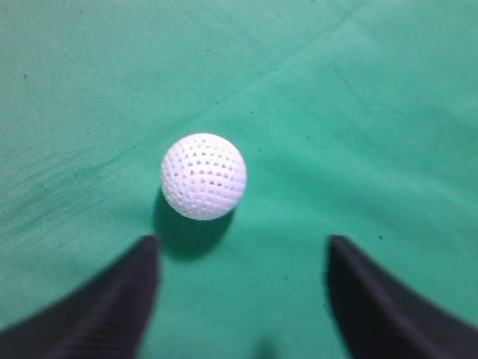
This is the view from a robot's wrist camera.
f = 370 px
Measure the width of the ball from the image. I need it in centimetres. Reply in plain English. It's about 3.8 centimetres across.
What's the depth to the ball? I need it in centimetres. Reply in plain English. Somewhere near 15.5 centimetres.
